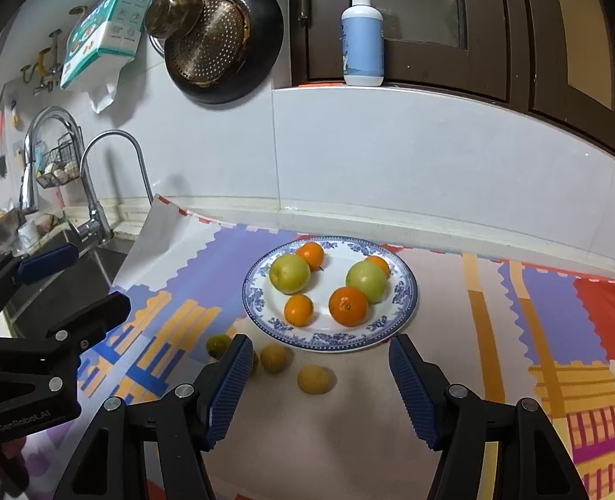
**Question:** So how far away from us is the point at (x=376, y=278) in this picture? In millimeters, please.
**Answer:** 288 mm.

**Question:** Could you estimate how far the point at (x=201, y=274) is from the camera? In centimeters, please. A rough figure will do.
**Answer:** 38 cm.

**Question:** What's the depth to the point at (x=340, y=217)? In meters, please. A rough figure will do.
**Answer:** 0.42 m.

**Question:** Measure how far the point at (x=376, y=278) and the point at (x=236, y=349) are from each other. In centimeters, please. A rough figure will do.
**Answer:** 22 cm.

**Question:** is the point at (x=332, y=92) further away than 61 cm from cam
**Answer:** Nope.

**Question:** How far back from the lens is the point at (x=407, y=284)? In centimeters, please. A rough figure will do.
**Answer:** 31 cm.

